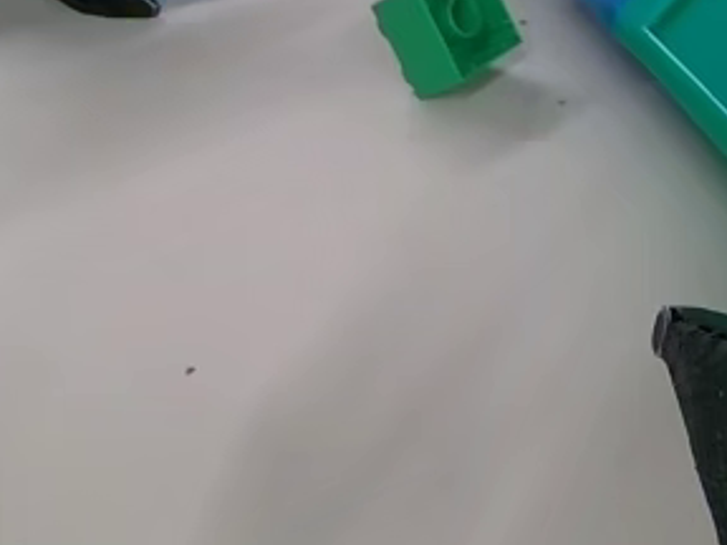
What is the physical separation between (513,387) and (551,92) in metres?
0.123

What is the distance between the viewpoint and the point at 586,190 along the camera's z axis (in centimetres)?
25.7

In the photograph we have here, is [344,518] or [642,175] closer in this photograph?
[344,518]

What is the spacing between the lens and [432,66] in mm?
289

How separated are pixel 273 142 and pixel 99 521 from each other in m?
0.135

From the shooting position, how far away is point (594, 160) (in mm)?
269

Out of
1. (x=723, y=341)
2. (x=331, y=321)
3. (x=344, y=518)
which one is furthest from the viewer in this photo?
(x=331, y=321)

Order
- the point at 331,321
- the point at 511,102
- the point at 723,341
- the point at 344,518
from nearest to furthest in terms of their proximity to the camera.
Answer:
the point at 723,341, the point at 344,518, the point at 331,321, the point at 511,102

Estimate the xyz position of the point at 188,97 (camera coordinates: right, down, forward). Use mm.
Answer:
(-56, -56, 312)

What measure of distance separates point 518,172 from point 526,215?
1.9 centimetres

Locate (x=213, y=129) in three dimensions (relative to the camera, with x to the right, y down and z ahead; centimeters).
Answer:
(-4.5, -4.3, 29.6)

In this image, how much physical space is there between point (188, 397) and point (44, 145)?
0.395 ft

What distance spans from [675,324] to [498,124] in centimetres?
18.8

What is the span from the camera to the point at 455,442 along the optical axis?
19.7 centimetres

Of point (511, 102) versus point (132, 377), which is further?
point (511, 102)

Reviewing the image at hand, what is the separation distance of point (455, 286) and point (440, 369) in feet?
0.089

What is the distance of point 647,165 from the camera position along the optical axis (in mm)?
265

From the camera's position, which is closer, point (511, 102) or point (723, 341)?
point (723, 341)

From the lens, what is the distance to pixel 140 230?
258mm

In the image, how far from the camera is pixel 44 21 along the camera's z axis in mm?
360

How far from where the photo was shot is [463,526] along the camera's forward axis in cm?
18.1

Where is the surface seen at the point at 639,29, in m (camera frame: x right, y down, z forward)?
(0.069, -0.062, 0.258)

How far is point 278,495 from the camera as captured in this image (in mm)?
189
